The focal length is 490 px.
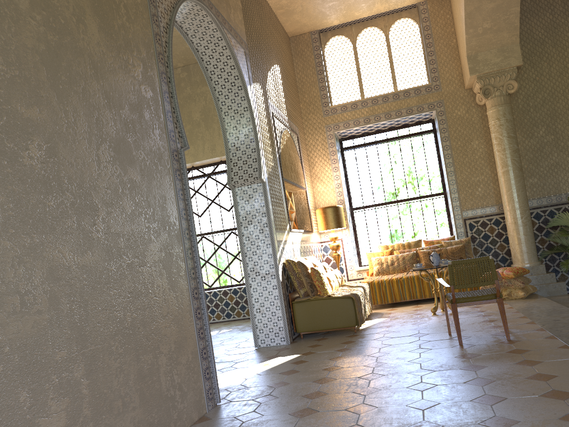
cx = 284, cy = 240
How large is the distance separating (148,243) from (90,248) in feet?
3.06

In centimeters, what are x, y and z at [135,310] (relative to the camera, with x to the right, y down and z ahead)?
(-138, 64, 454)

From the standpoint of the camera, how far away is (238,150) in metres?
9.46

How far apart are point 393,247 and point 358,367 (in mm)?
7185

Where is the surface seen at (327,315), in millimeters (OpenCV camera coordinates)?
(824, 1426, 9419)

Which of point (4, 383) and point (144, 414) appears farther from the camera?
point (144, 414)

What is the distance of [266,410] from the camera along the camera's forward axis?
5.37 m

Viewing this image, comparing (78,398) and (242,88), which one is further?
(242,88)

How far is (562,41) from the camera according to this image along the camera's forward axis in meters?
12.5

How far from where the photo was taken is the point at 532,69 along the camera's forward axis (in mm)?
12734

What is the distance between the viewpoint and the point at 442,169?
46.6 feet

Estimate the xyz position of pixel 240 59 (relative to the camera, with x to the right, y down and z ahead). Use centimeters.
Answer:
(-82, -336, 913)

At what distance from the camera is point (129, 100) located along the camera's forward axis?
16.5ft

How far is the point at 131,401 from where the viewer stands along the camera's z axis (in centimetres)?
427

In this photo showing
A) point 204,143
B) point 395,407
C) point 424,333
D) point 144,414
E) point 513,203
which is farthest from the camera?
point 204,143

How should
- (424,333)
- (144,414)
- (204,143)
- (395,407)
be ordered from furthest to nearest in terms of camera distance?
(204,143), (424,333), (395,407), (144,414)

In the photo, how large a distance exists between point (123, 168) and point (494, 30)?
10445 millimetres

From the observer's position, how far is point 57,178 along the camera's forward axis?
381cm

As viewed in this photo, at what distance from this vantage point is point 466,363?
19.8 ft

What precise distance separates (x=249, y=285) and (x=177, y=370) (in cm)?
436

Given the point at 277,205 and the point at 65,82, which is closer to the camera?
the point at 65,82

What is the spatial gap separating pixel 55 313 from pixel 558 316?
25.0ft

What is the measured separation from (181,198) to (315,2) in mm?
9012
